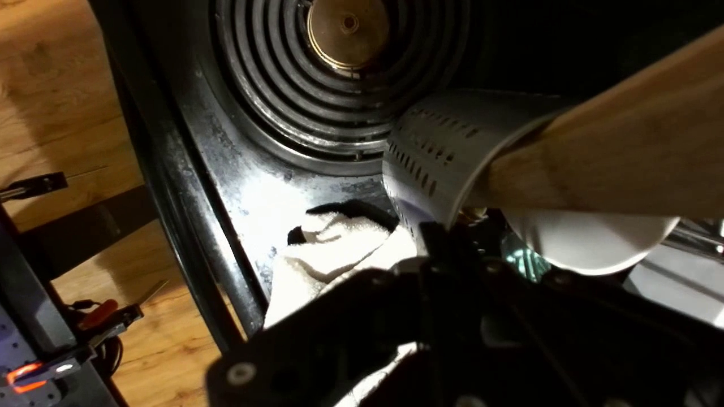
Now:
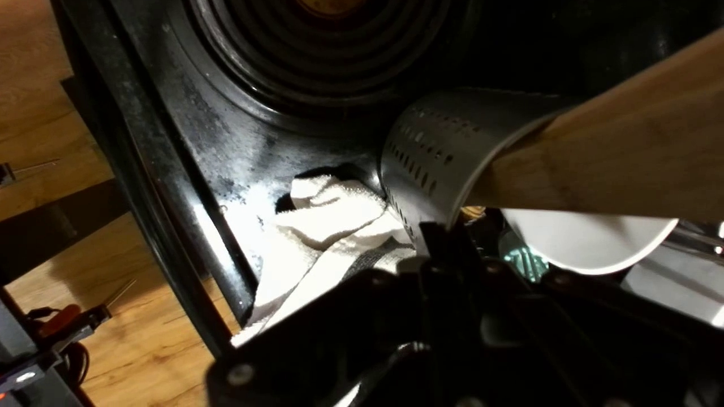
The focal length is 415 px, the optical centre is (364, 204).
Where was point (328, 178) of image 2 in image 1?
[335, 216]
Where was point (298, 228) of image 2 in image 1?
[305, 260]
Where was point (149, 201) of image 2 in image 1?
[178, 220]
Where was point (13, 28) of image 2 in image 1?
[78, 36]
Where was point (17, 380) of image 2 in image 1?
[57, 370]
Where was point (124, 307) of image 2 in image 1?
[160, 298]
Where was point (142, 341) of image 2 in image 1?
[174, 331]
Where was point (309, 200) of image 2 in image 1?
[315, 235]
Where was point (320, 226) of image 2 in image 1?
[326, 260]
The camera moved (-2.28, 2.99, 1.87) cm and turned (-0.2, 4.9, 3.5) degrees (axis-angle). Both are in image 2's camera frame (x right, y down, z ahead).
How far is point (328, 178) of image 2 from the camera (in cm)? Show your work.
In image 1: (335, 216)
Lens distortion: small
Corrected for the turn = (335, 216) rotated by (0.2, -4.9, -3.5) degrees = (300, 218)
Disparity in y = 218 - 178 = 40 px
Pixels from centre = 218 - 204 = 14 px
Depth = (focal length × move down - pixels from centre × move ahead) / disparity = (415 × 2.99 - 14 × 1.87) / 40 = (1240.85 - 26.18) / 40 = 1214.67 / 40 = 30.4 cm
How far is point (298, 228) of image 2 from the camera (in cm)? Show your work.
In image 1: (305, 260)
Lens distortion: small
Corrected for the turn = (305, 260) rotated by (0.2, -4.9, -3.5) degrees = (272, 264)
Disparity in y = 264 - 228 = 36 px
Pixels from centre = 264 - 204 = 60 px
Depth = (focal length × move down - pixels from centre × move ahead) / disparity = (415 × 2.99 - 60 × 1.87) / 36 = (1240.85 - 112.2) / 36 = 1128.65 / 36 = 31.4 cm
